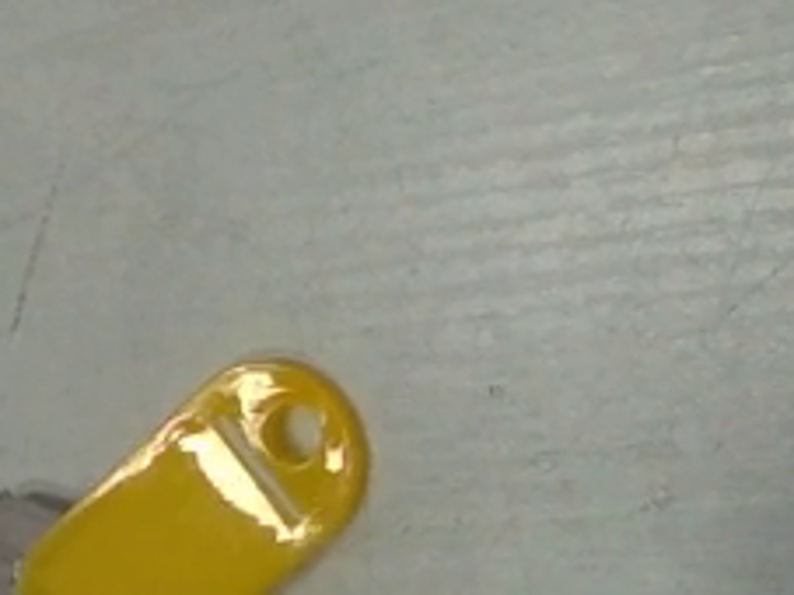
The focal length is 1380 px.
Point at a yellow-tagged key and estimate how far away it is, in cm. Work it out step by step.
Pixel: (250, 481)
Endpoints: (113, 476), (269, 589)
Size in the image = sqrt((269 - 113)^2 + (589 - 476)^2) = 193 px
True size ≈ 2.1 cm
Distance from the camera = focal length * true size / size in the image = 1380 * 2.1 / 193 = 15.0 cm
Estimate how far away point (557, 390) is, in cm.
13.0
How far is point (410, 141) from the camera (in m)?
0.130
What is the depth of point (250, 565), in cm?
14.2
